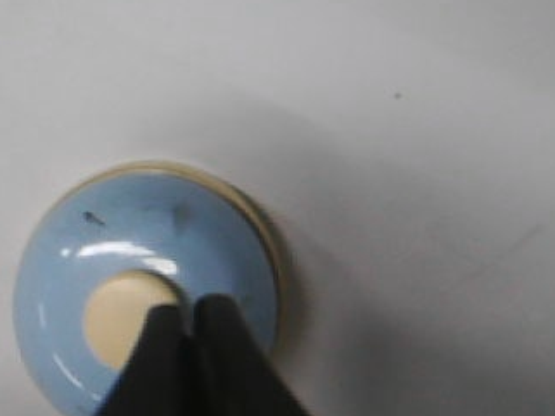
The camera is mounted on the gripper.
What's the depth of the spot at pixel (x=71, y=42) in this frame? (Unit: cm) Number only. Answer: 21
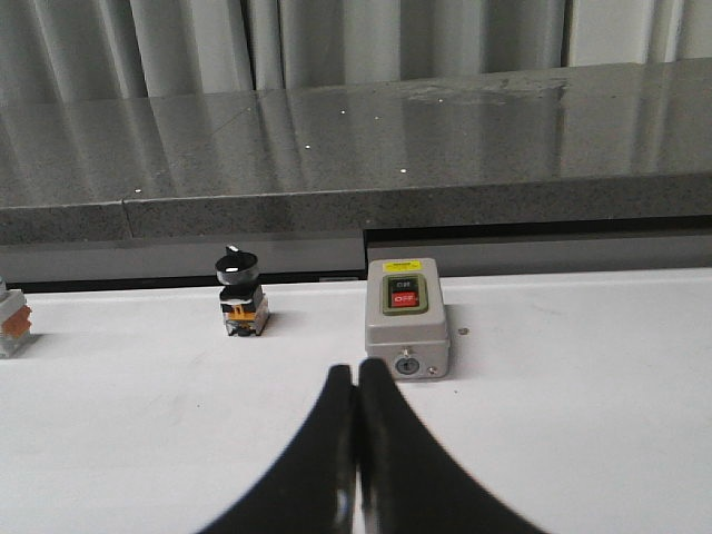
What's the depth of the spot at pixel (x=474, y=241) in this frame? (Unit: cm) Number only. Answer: 52
